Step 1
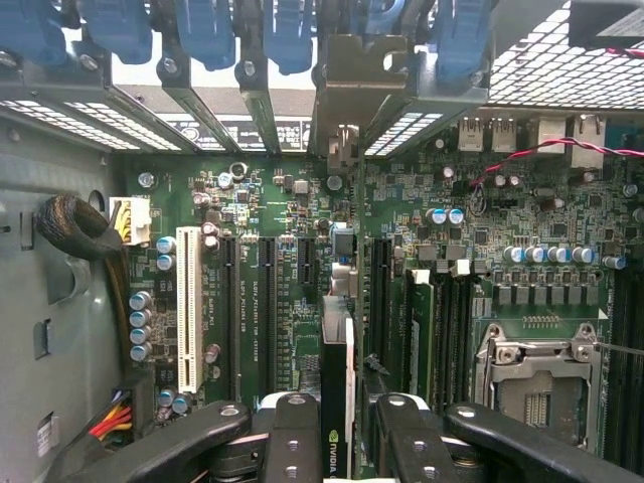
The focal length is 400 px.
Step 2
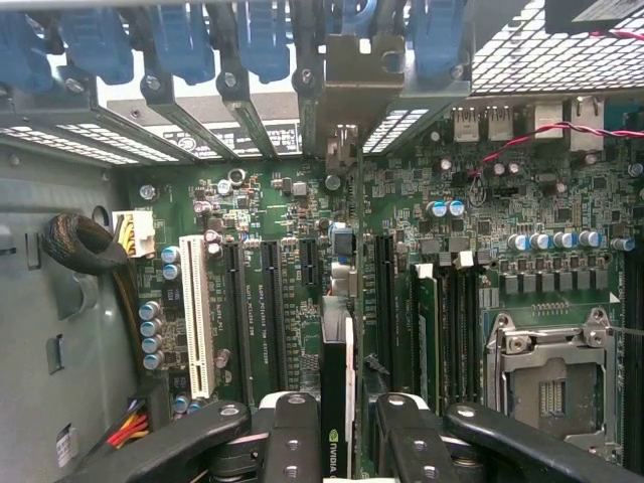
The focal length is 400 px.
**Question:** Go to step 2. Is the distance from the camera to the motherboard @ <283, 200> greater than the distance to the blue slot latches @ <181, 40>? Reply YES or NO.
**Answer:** YES.

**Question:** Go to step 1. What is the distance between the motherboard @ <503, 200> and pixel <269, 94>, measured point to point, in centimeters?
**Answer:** 15.9 cm.

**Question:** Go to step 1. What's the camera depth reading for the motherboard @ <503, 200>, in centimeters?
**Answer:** 21.8 cm.

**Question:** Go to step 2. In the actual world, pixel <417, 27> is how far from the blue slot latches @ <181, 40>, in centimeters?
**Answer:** 5.5 cm.

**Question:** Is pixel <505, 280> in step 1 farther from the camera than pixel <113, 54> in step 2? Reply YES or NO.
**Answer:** YES.

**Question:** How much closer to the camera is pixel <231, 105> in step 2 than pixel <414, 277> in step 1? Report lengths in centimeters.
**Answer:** 9.5 cm.

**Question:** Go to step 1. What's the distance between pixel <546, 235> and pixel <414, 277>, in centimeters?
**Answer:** 8.5 cm.

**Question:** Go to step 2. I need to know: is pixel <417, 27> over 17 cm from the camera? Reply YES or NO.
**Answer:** NO.

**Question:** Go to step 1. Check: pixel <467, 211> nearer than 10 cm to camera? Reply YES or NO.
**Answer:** NO.

